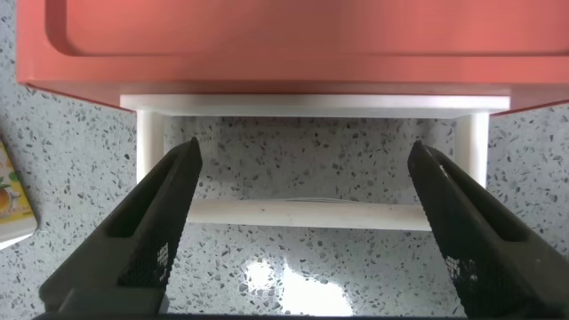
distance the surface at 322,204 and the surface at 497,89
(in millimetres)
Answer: 74 mm.
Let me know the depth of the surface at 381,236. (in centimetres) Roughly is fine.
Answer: 17 cm.
